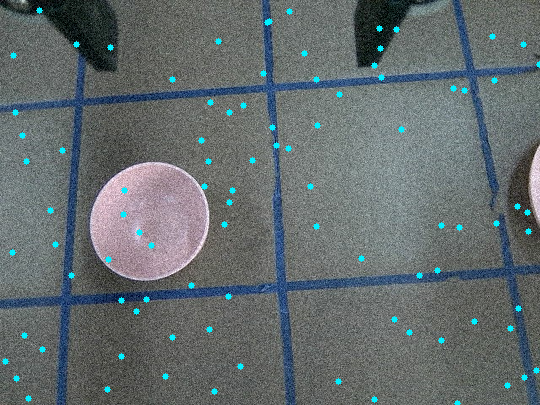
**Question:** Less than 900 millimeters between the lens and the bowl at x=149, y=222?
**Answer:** Yes

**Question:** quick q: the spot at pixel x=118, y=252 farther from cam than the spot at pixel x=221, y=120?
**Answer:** No

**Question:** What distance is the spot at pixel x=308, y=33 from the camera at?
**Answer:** 492 millimeters

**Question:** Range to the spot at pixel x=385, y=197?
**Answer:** 437 millimeters

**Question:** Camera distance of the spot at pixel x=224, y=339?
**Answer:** 407 millimeters

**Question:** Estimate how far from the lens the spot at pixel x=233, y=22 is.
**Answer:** 500 millimeters

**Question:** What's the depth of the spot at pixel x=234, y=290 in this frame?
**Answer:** 419 millimeters

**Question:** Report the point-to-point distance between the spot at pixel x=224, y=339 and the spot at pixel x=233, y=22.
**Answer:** 384 millimeters

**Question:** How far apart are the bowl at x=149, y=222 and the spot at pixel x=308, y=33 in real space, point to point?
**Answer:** 302 millimeters

